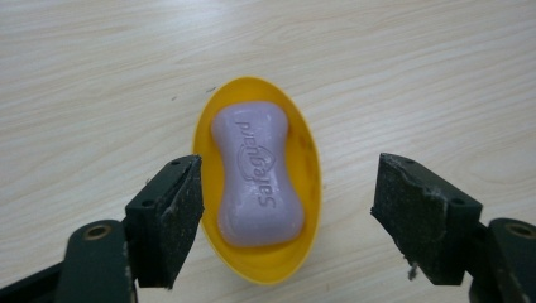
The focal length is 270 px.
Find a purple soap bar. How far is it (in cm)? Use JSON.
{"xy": [261, 211], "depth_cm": 16.1}
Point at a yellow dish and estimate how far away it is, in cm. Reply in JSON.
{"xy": [264, 264], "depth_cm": 16.5}
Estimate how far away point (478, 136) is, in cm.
24.1
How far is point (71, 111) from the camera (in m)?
0.237
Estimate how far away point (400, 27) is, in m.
0.281
